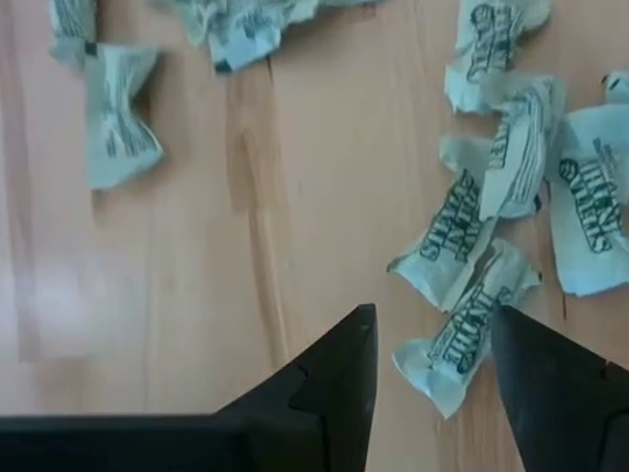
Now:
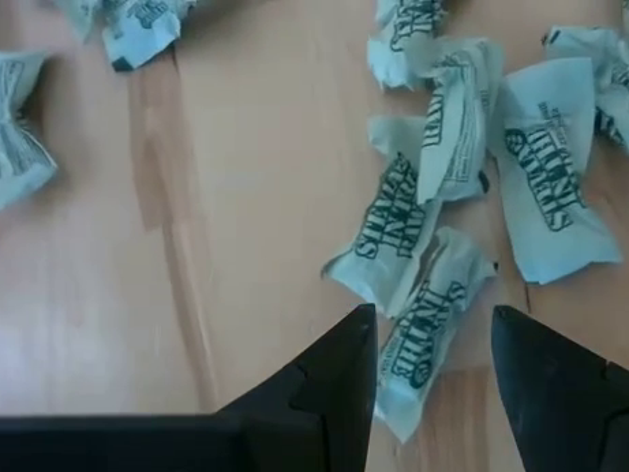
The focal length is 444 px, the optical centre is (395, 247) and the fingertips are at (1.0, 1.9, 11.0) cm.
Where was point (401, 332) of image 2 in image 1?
[454, 325]
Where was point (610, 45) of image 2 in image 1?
out of view
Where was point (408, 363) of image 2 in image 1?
[457, 352]
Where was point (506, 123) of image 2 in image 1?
[563, 153]
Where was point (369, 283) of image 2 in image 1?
[427, 280]
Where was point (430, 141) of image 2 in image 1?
[494, 163]
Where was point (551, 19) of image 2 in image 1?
[612, 63]
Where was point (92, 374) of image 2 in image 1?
[181, 334]
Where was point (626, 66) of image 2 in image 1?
out of view
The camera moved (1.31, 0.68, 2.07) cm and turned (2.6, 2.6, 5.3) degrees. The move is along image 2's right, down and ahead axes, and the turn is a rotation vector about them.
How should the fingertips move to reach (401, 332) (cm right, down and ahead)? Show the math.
Match in image 1: (454, 325)
Lens distortion: small
With the camera's turn undone = (454, 325) rotated by (-2.6, -2.6, -5.3) degrees = (442, 341)
Disparity in x = 442 − 401 = 41 px
Pixels from centre = 442 − 395 = 47 px
Depth = (focal length × move right − pixels from centre × move ahead) ÷ disparity = (444 × 1.31 − 47 × 2.07) ÷ 41 = (581.64 − 97.29) ÷ 41 = 484.35 ÷ 41 = 11.8 cm
Right of the camera = (x − centre x) × depth ÷ focal length = (401 − 395) × 11.8 ÷ 444 = 0.2 cm
Down from the camera = (y − centre y) × depth ÷ focal length = (332 − 247) × 11.8 ÷ 444 = 2.3 cm
From the fingertips = (right, down, depth) − fingertips = (0.2, 2.3, 11.8) − (1.0, 1.9, 11.0) = (-0.8, 0.4, 0.8) cm
Between the fingers? maybe
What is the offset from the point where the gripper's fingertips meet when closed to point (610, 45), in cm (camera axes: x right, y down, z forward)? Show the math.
Match in image 1: out of view, so can't triangulate
Depth ≈ 11.2 cm
Right of the camera = (x − centre x) × depth ÷ focal length = (610 − 395) × 11.2 ÷ 444 = 5.4 cm
Down from the camera = (y − centre y) × depth ÷ focal length = (45 − 247) × 11.2 ÷ 444 = -5.1 cm
From the fingertips = (right, down, depth) − fingertips = (5.4, -5.1, 11.2) − (1.0, 1.9, 11.0) = (4.4, -7.0, 0.2) cm
Between the fingers? no
